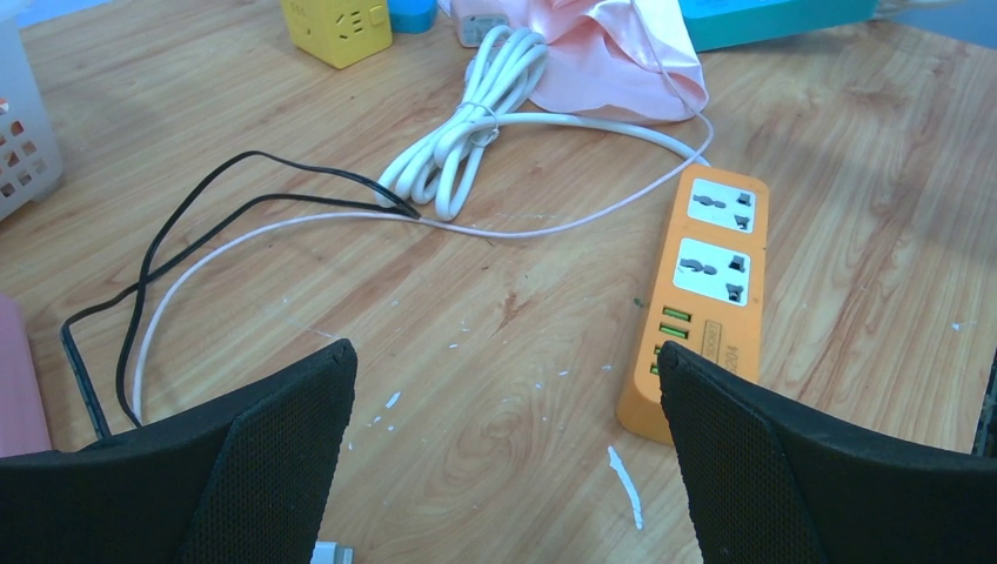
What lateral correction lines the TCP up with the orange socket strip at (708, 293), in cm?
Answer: Right: 9cm.
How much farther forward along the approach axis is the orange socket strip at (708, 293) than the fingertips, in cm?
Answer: 7cm.
